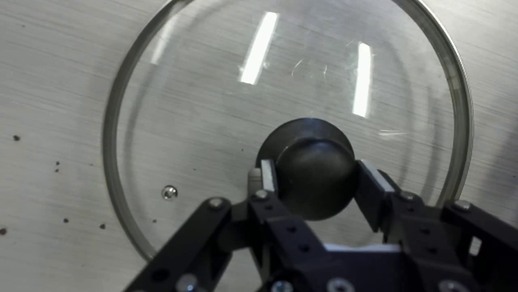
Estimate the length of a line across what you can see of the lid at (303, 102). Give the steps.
Actual span ≈ 25.2 cm
Edges: (103, 140), (463, 73)
Span in pixels = sqrt((463 - 103)^2 + (140 - 73)^2) = 366 px
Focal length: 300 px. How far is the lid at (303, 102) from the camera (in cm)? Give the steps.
Depth = focal length * actual span / span in pixels = 300 * 25.2 / 366 = 20.7 cm
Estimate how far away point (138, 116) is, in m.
0.225
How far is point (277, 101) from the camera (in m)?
0.227
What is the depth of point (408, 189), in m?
0.252
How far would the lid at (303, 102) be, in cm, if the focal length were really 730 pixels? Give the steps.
Depth = focal length * actual span / span in pixels = 730 * 25.2 / 366 = 50.3 cm
